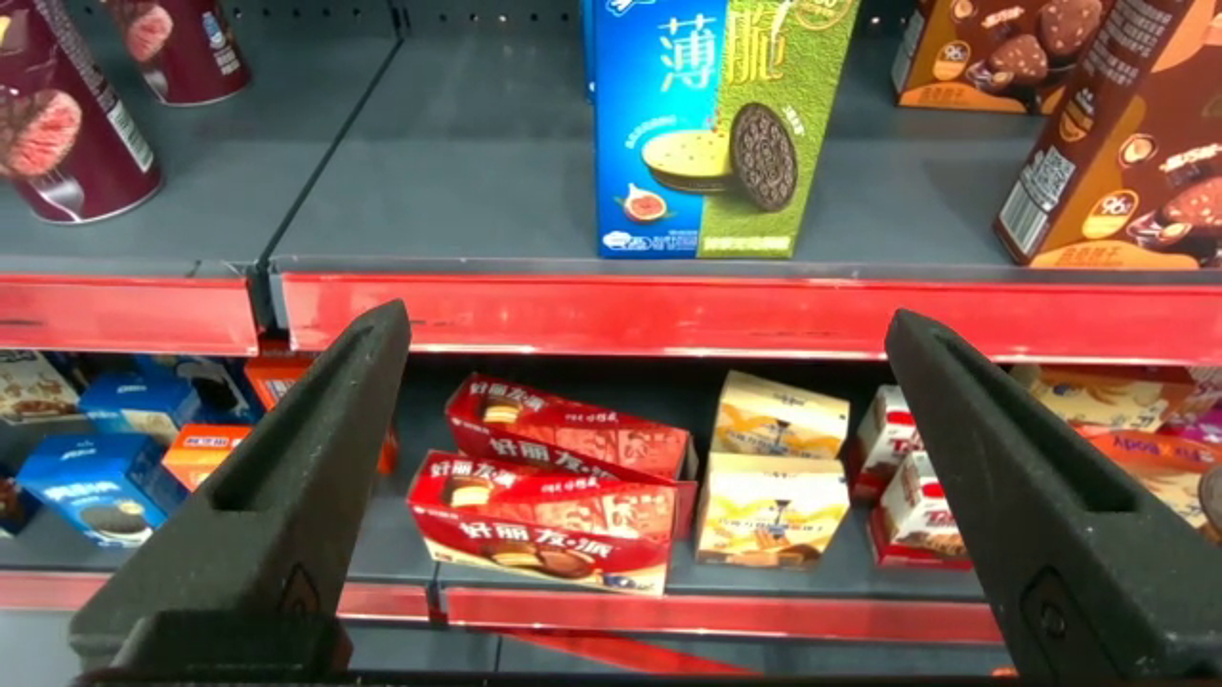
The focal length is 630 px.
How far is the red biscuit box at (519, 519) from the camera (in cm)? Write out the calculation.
Actual span: about 23.1 cm
Opposite edges: (409, 502), (671, 543)
Span in pixels = sqrt((671 - 409)^2 + (543 - 502)^2) = 265 px
Depth = focal length * actual span / span in pixels = 630 * 23.1 / 265 = 54.9 cm
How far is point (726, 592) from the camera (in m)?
0.596
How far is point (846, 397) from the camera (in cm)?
65.1
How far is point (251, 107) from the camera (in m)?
0.425
